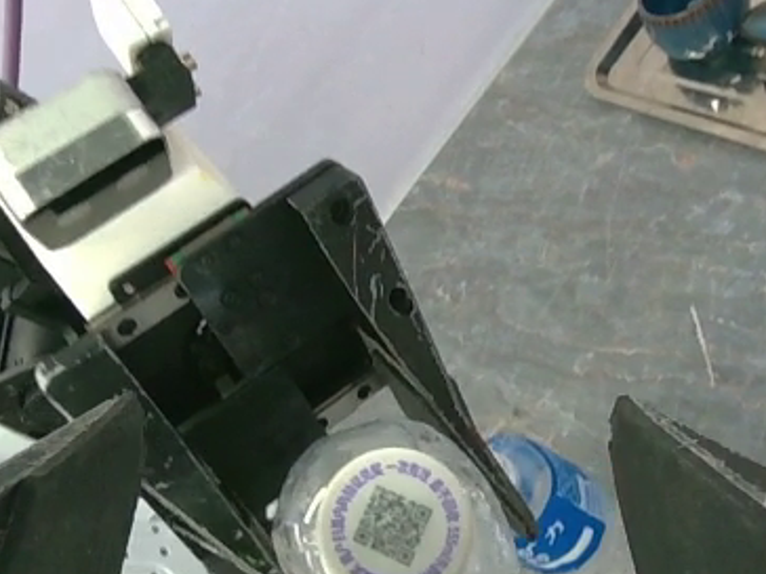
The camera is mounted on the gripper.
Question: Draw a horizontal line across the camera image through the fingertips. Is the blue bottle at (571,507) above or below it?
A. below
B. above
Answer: A

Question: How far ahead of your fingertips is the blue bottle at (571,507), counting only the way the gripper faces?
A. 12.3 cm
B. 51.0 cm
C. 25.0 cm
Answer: A

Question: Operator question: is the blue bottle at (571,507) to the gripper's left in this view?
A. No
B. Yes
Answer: A

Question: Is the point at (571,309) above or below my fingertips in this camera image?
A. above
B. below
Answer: A

